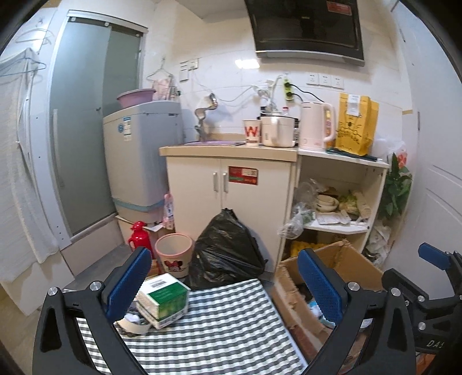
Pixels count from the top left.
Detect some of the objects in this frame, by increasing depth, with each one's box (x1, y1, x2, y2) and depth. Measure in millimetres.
- cardboard box: [271, 240, 383, 361]; 216 mm
- green and white box: [137, 273, 190, 322]; 285 mm
- yellow paper bag: [336, 93, 379, 156]; 647 mm
- pink electric kettle: [299, 102, 337, 151]; 714 mm
- white paper cup: [243, 120, 261, 146]; 771 mm
- black garbage bag: [185, 209, 266, 290]; 843 mm
- gray washing machine: [103, 101, 184, 224]; 881 mm
- purple plastic basin: [117, 89, 156, 109]; 975 mm
- red thermos: [127, 221, 155, 259]; 986 mm
- white paper cup: [154, 233, 193, 278]; 1082 mm

